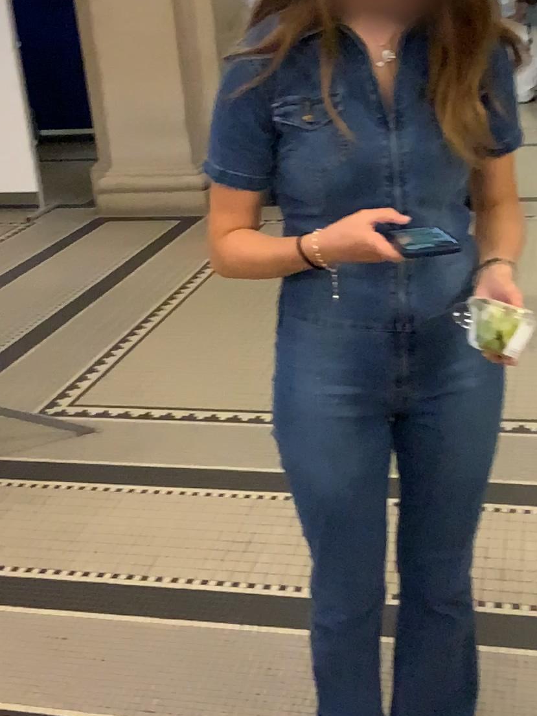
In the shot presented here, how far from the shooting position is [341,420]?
1516 mm

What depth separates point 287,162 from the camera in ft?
4.71

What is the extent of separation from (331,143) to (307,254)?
15 cm

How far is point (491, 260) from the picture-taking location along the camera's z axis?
1.52 meters

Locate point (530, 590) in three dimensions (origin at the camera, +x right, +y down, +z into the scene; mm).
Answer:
(619, 549, 2441)

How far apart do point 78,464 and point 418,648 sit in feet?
5.63

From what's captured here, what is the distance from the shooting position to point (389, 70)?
4.58 ft

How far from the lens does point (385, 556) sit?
1.77 metres

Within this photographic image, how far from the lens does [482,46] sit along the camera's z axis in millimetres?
1355

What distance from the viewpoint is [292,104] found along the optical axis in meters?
1.40

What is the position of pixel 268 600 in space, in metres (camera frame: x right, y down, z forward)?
(0.00, 0.57, 2.49)

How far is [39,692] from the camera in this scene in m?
2.29

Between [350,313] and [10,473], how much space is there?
80.8 inches

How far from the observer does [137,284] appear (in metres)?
4.94

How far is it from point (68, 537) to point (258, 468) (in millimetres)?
609

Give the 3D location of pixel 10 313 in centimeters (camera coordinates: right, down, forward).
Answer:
(-113, -20, 463)
